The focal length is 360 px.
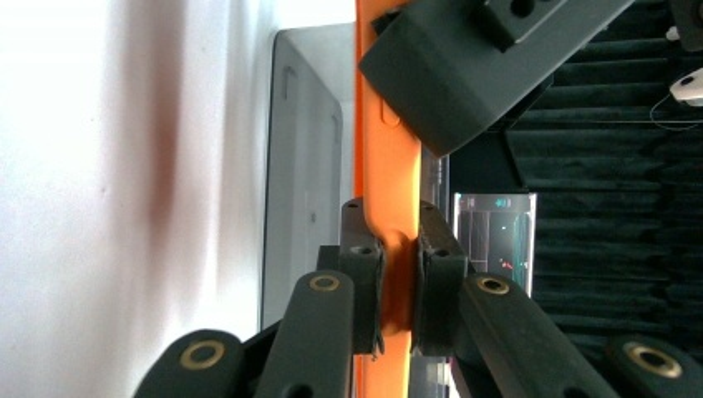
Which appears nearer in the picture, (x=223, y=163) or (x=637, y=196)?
(x=223, y=163)

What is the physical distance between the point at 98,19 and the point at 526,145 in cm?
212.2

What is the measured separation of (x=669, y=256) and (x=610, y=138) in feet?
2.355

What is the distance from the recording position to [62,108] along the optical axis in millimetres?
91

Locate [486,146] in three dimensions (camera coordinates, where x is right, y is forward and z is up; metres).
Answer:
(0.638, 1.698, 0.246)

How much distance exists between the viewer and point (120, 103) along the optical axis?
0.108m

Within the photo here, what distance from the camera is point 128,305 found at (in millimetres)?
112

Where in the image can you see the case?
(385,123)

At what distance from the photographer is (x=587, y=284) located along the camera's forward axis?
79.31 inches

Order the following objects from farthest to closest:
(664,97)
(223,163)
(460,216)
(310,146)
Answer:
1. (664,97)
2. (460,216)
3. (310,146)
4. (223,163)

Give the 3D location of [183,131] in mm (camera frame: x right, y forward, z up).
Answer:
(-63, 135, 25)

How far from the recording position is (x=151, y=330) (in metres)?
0.121

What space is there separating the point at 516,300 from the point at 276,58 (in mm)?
188

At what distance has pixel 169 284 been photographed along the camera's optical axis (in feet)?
0.425

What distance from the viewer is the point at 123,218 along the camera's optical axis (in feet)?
0.360

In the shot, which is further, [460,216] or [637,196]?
[637,196]

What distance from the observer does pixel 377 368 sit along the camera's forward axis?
0.275 feet

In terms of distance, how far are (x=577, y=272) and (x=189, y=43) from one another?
235.0cm
